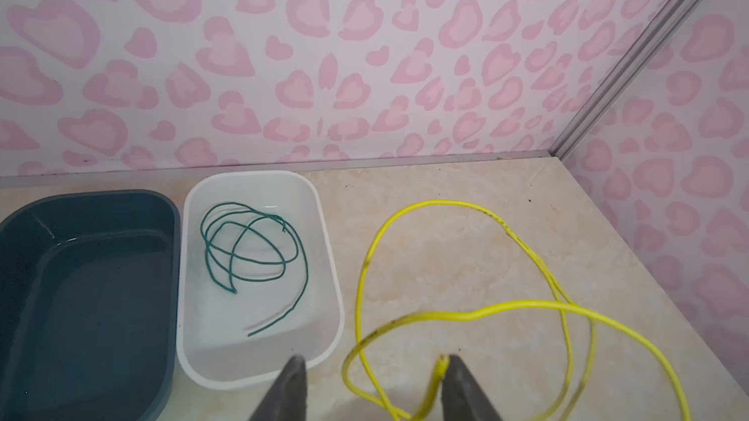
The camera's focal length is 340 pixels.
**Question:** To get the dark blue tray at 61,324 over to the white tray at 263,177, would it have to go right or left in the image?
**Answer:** right

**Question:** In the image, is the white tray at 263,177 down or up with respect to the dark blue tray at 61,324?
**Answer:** up

